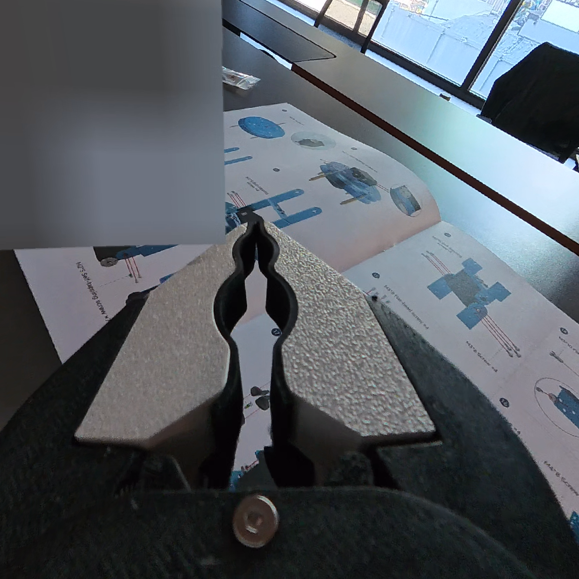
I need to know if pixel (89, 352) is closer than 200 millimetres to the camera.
Yes.

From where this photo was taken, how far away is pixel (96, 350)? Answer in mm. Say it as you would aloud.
Seventy-nine millimetres.

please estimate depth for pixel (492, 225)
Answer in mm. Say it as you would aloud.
Three hundred thirty millimetres.

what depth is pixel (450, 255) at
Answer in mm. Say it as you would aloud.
Two hundred eighty-three millimetres.

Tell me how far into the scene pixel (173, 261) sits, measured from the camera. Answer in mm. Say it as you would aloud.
Two hundred two millimetres.

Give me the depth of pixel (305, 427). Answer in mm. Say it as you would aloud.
Seventy-two millimetres.

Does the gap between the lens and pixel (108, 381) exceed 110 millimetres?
No.

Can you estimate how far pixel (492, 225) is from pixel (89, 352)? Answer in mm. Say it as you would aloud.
Three hundred thirty-eight millimetres.

